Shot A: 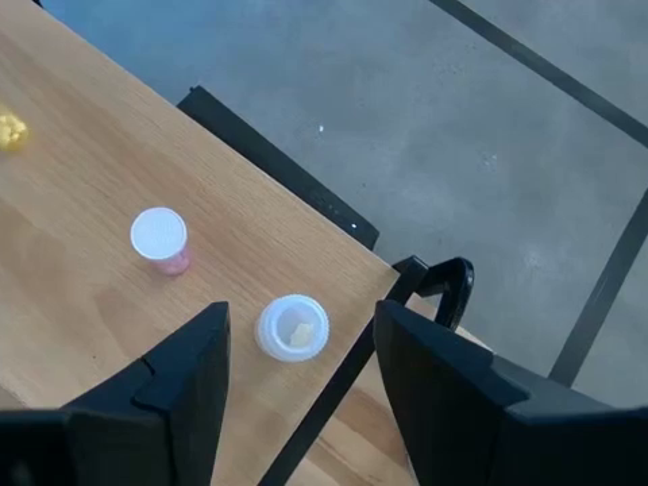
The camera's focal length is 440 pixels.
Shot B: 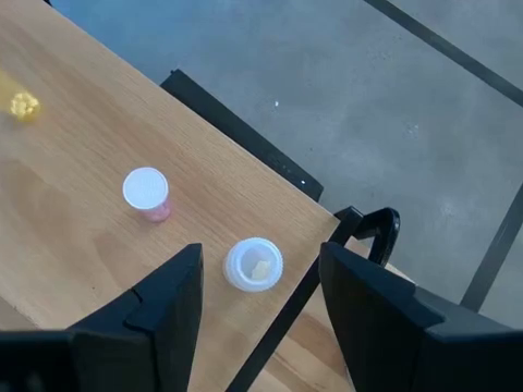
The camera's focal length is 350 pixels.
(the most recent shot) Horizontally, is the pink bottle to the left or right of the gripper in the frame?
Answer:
left
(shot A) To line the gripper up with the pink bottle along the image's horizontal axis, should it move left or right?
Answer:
left
